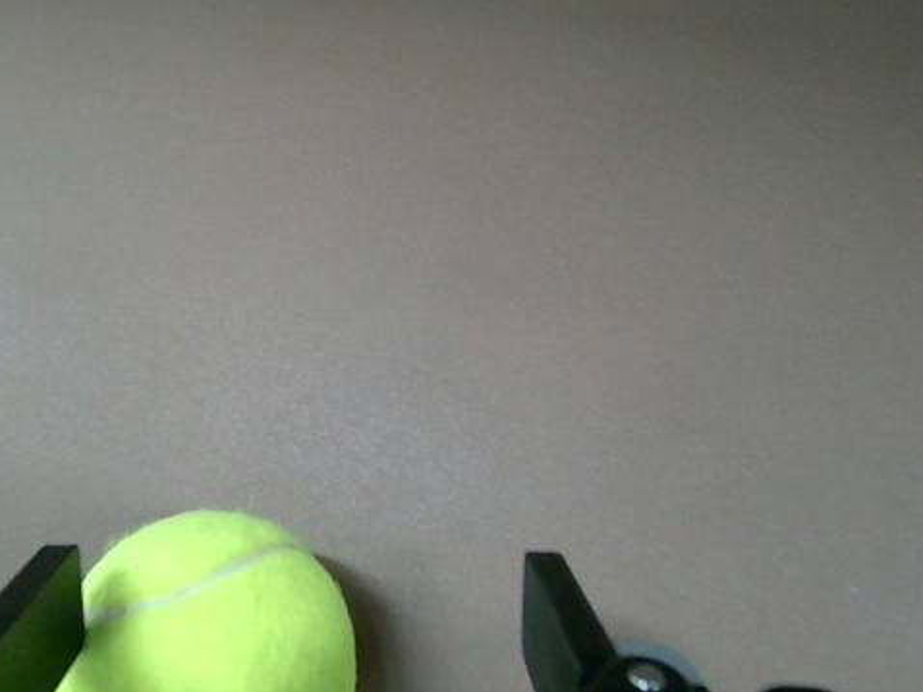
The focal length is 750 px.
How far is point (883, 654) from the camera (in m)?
0.160
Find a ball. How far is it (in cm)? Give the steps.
Location: (205, 634)
Opposite edges: (83, 634), (354, 634)
Apparent span = 354 − 83 = 271 px
Physical span ≈ 5.4 cm
Distance = focal length × physical span / apparent span = 750 × 5.4 / 271 = 14.9 cm
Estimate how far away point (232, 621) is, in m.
0.140
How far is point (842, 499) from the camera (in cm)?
17.3
